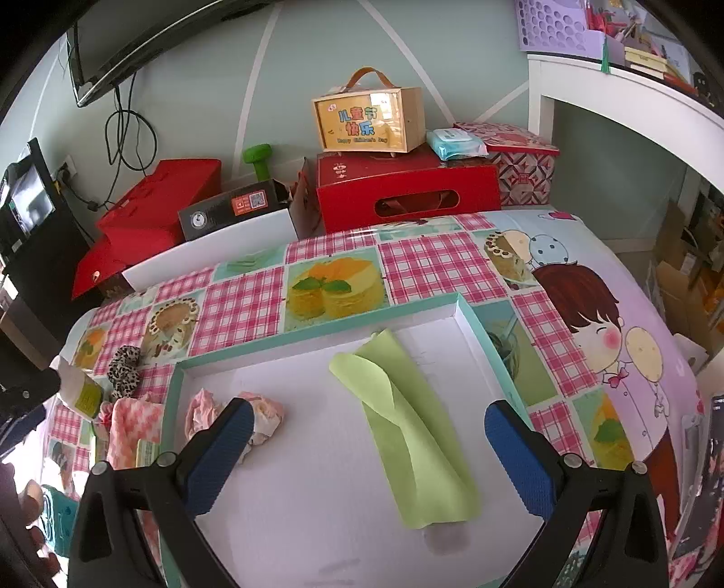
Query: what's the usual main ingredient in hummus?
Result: Chickpeas
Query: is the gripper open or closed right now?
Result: The gripper is open.
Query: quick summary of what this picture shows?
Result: A gripper is over a white tray with a teal rim that holds a light green cloth and a crumpled pink one, on a table with a patterned cover and boxes at the back.
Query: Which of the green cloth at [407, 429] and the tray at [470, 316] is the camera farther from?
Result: tray
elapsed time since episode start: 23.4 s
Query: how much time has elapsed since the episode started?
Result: 23.4 s
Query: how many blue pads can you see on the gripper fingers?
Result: Two blue pads
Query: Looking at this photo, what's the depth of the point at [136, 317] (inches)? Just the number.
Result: 13.5
